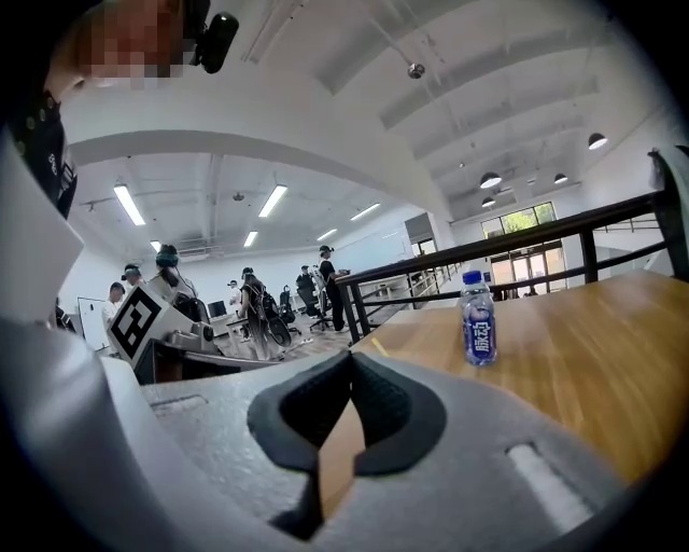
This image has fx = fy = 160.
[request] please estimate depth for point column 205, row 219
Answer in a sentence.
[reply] Point column 205, row 219 sits about 3.63 m away.
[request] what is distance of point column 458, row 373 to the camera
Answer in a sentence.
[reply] Its depth is about 0.29 m.
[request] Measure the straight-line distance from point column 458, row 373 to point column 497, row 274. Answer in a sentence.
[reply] It comes to 8.39 m.
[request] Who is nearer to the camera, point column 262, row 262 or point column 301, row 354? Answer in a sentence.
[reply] Point column 301, row 354 is the nearer one.
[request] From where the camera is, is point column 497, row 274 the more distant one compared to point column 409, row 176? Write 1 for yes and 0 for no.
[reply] 1
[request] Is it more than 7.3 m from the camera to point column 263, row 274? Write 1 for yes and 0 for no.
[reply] 0
